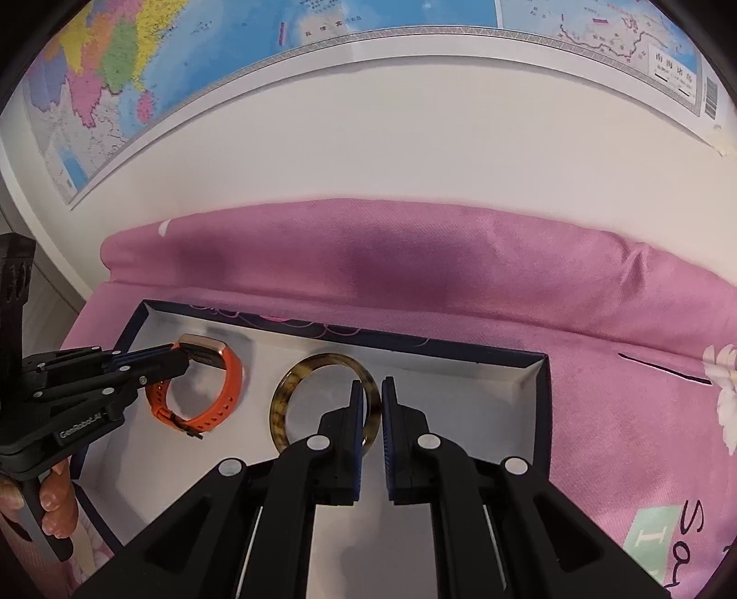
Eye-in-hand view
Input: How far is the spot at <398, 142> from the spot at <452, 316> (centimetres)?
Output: about 11.1 centimetres
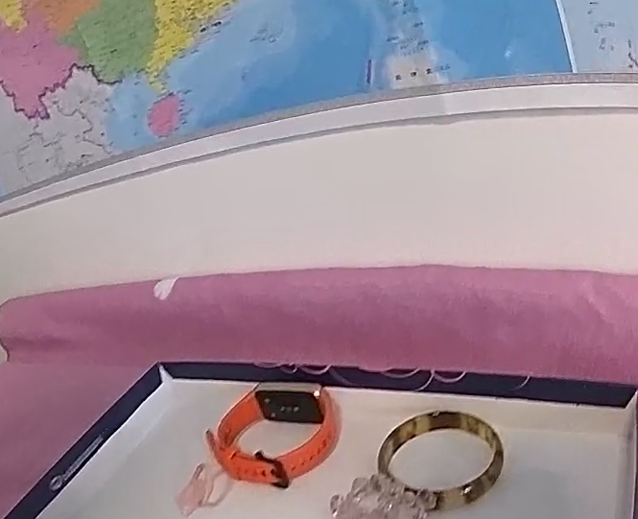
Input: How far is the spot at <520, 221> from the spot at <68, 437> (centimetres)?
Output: about 33.7 centimetres
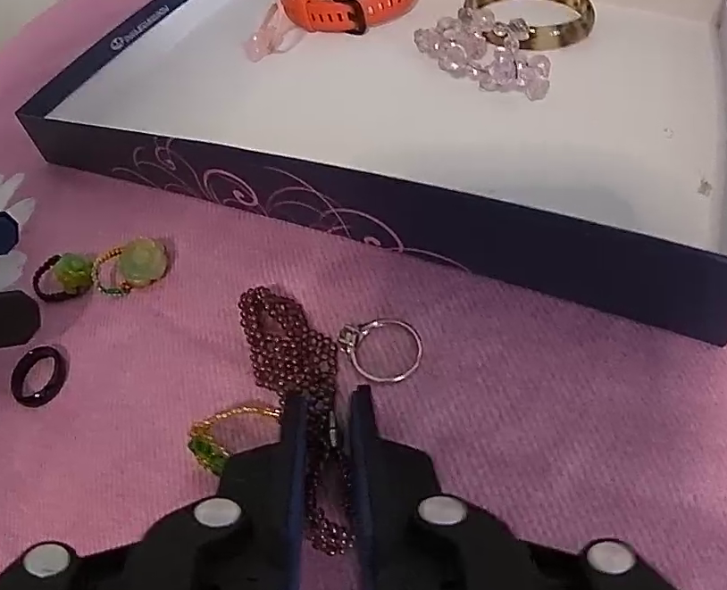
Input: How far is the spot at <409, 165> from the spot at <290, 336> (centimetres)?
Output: about 7.4 centimetres
